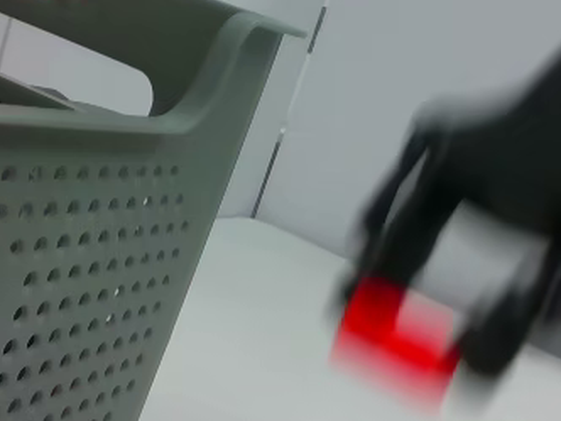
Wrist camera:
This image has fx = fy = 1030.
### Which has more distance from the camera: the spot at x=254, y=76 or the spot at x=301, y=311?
spot at x=301, y=311

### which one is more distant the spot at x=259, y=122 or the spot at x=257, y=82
spot at x=259, y=122

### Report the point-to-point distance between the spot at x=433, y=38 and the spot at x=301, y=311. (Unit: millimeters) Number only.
306

